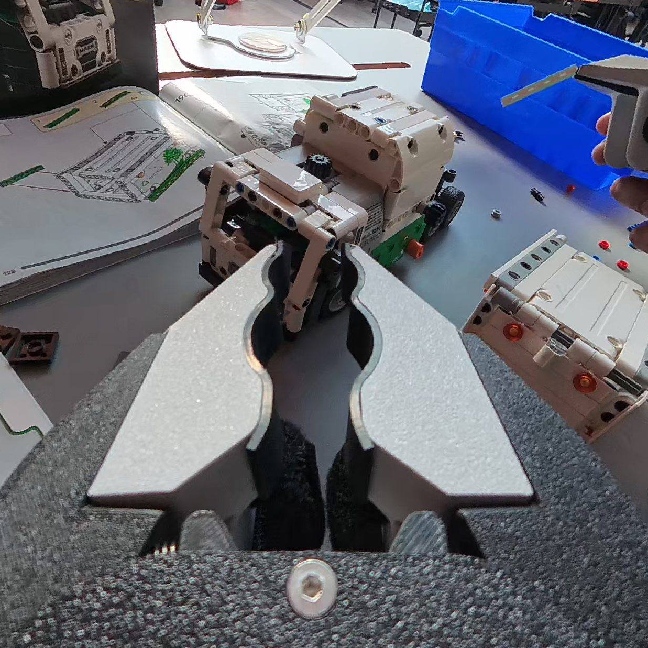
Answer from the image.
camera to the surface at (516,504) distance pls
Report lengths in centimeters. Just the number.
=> 6.6
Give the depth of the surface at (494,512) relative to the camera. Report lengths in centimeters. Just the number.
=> 6.5
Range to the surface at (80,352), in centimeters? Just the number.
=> 19.8
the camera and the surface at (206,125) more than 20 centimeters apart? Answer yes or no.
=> yes
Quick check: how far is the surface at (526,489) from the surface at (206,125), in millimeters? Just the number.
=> 363
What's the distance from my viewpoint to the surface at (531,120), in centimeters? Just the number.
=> 45.5
